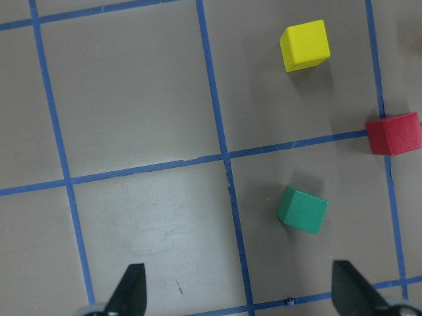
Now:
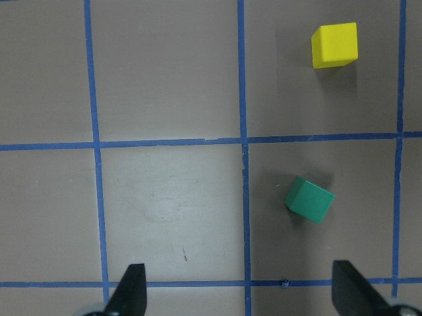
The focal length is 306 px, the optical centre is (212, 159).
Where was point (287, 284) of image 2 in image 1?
[292, 302]
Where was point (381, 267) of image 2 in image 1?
[387, 269]
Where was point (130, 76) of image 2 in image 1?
[95, 104]
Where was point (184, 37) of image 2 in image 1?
[148, 56]
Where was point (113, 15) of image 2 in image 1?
[69, 42]
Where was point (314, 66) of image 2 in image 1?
[287, 70]
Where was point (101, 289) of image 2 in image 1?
out of view
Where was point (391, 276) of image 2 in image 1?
[398, 277]
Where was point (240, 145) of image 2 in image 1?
[222, 161]
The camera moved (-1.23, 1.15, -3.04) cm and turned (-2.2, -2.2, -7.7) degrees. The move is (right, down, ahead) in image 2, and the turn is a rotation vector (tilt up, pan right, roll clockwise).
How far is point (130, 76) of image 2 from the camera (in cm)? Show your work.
In image 1: (95, 104)
Lens distortion: small
Corrected for the turn = (95, 104) rotated by (2.2, 2.2, 7.7) degrees = (116, 78)
Parallax in x = 116 - 130 = -14 px
Pixels from centre = 116 - 212 = -96 px
Depth = (focal length * move right - pixels from centre * move ahead) / parallax = (306 * (-1.23) - (-96) * (-3.04)) / (-14) = (-376.38 - 291.84) / (-14) = -668.22 / (-14) = 47.7 cm
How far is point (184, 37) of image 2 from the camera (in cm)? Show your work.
In image 1: (148, 56)
Lens distortion: small
Corrected for the turn = (148, 56) rotated by (2.2, 2.2, 7.7) degrees = (175, 37)
Parallax in x = 175 - 184 = -9 px, too small to triangulate
Depth by eye: about 47.7 cm
